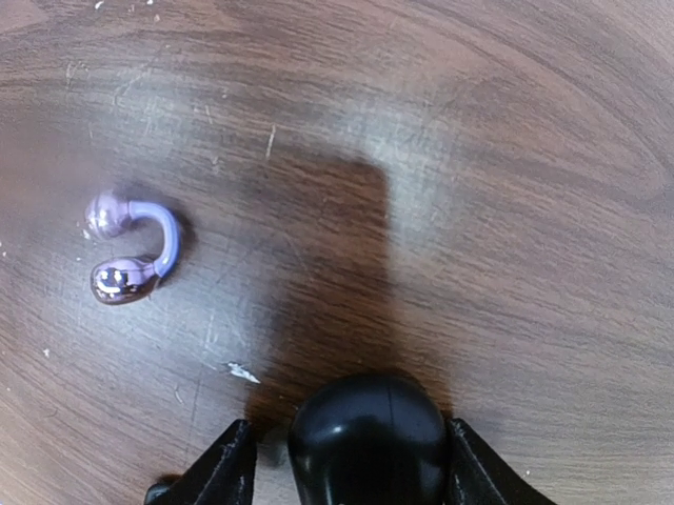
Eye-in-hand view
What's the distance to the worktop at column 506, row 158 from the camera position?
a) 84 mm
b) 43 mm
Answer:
a
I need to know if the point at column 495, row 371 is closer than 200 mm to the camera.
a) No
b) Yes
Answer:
b
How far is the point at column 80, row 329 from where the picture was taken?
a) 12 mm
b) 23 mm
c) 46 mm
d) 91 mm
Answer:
d
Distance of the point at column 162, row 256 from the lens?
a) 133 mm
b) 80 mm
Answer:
b
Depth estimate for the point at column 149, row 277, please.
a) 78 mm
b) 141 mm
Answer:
a
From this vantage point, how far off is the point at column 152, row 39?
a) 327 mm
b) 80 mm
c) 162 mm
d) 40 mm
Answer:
b
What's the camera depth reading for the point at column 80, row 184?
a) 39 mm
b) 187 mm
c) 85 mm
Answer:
c
